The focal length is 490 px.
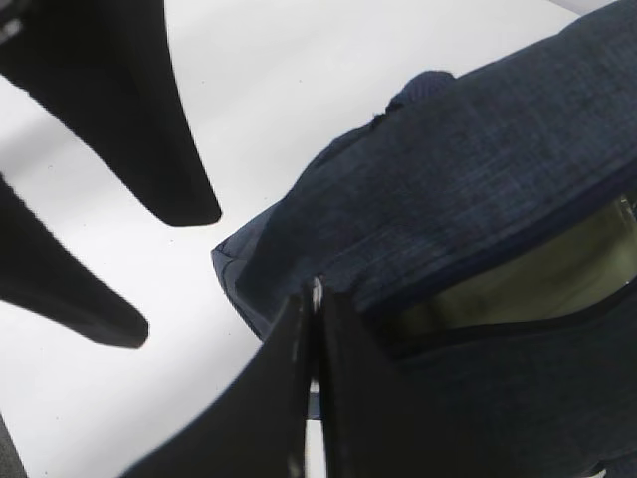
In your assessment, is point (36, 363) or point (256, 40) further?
point (256, 40)

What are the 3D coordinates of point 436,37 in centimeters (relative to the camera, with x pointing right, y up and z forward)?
(11.3, 17.9, 47.9)

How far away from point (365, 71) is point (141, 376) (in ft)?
1.084

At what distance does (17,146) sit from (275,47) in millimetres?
278

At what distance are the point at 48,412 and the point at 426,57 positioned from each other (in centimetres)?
43.1

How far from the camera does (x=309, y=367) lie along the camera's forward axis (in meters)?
0.093

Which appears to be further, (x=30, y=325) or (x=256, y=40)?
(x=256, y=40)

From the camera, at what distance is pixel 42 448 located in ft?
1.105

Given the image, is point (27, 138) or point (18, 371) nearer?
point (18, 371)

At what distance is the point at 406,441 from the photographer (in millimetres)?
63

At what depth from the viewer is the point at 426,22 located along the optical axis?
1.614ft

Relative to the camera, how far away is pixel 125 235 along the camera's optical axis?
1.368 ft

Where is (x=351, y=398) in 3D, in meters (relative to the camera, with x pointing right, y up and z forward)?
(0.005, -0.027, 0.074)

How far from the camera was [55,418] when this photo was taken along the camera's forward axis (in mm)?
346

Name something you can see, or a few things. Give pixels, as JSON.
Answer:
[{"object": "bag", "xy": [527, 278]}]

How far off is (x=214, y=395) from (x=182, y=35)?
39.4 centimetres

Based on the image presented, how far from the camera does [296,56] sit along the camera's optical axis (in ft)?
1.633

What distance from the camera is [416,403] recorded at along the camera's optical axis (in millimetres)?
73
